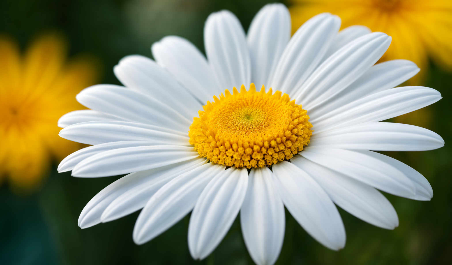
<question>How far is the white petal at pixel [379, 137] located from the flower disc at pixel [250, 129]?</question>
<answer>20 mm.</answer>
<question>the depth at the white petal at pixel [379, 137]?</question>
<answer>67 mm.</answer>
<question>Report the depth value at the flower disc.</question>
<answer>79 mm.</answer>
